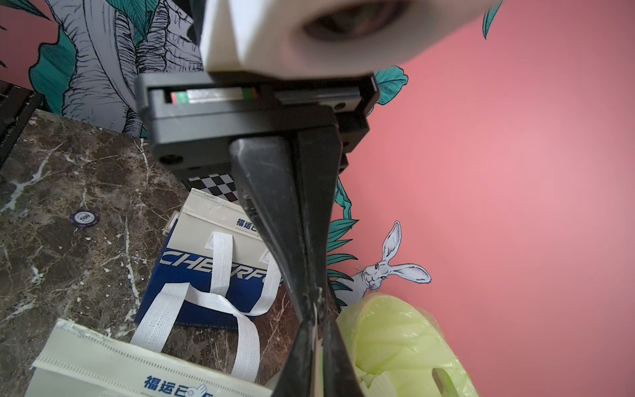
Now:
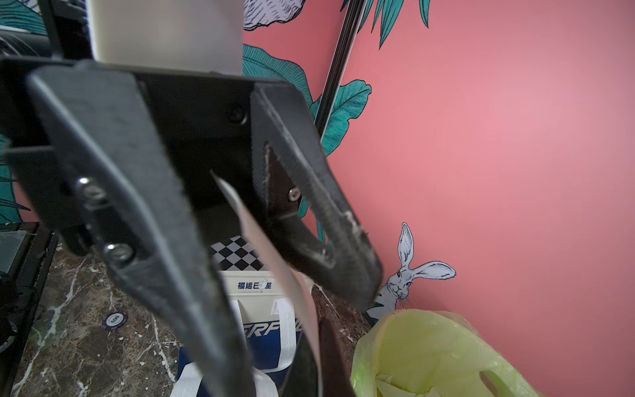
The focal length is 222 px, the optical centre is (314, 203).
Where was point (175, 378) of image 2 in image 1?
[139, 294]
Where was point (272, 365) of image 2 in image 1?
[245, 309]
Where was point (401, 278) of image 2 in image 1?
[377, 271]
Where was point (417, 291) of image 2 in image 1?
[389, 286]
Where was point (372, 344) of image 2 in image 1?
[357, 315]
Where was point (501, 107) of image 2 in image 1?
[527, 142]
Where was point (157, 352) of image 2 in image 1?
[124, 264]
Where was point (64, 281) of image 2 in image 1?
[33, 159]
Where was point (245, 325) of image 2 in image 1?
[232, 262]
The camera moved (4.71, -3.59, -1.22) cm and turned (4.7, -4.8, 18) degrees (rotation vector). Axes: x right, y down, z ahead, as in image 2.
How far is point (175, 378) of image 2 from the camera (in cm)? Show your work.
Match in image 1: (139, 294)
Lens distortion: small, but non-square pixels can throw off triangulation
Estimated depth ≈ 42.5 cm
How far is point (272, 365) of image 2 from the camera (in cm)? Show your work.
Match in image 1: (245, 309)
Lens distortion: small, but non-square pixels can throw off triangulation
Estimated depth ≈ 36.4 cm
